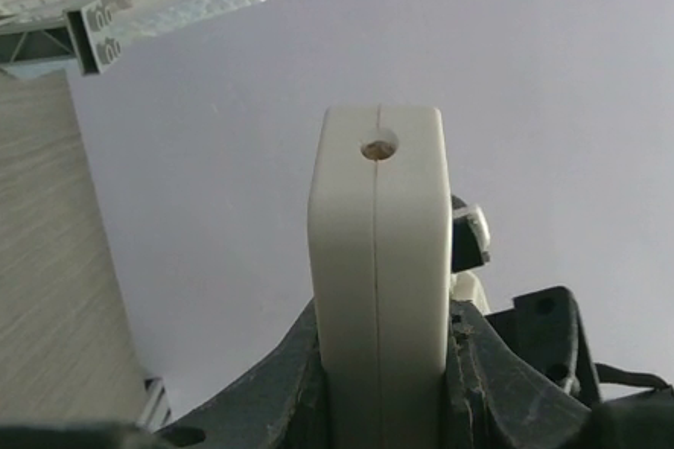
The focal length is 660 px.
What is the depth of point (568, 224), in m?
0.805
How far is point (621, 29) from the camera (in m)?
0.755
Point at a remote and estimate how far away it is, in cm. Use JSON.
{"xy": [378, 273], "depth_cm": 9.2}
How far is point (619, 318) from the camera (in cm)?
84.5
